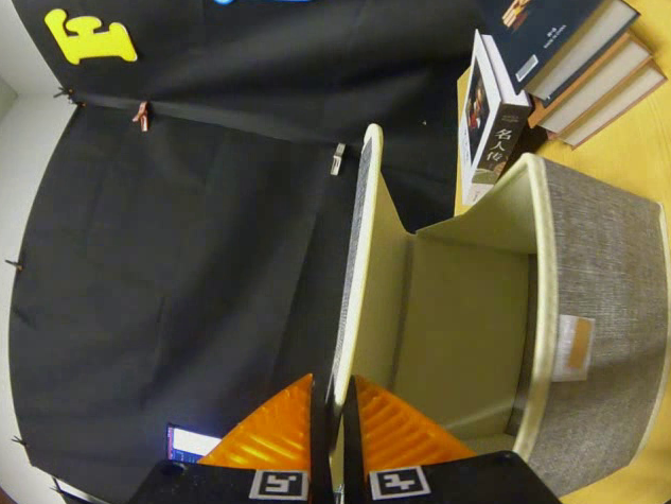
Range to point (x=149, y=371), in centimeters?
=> 96.8 cm
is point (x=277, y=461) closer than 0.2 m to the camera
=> yes
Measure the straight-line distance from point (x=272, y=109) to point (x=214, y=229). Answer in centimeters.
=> 47.2 cm
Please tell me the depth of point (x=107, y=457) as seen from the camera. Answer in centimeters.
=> 89.6 cm
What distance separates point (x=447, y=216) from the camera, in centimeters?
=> 110.5 cm
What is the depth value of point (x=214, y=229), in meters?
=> 1.052 m
